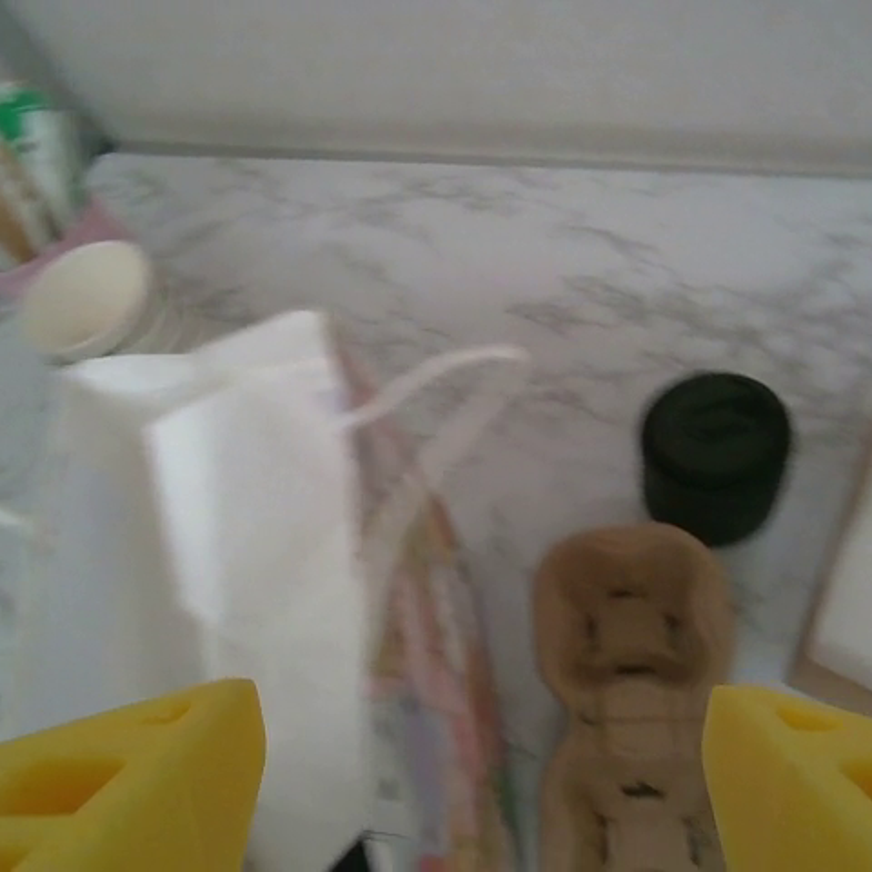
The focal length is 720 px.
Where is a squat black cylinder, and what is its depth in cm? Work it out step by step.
Pixel: (716, 456)
Edges: (641, 434), (781, 477)
Size in the image = √((781 − 641)² + (477 − 434)²) = 146 px
Physical size ≈ 8.1 cm
Depth = focal length × physical size / size in the image = 720 × 8.1 / 146 = 39.9 cm
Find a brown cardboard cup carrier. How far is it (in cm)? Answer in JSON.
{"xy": [629, 636], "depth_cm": 42.1}
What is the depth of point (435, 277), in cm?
62.8
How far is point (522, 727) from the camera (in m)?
0.43
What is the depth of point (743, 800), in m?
0.08
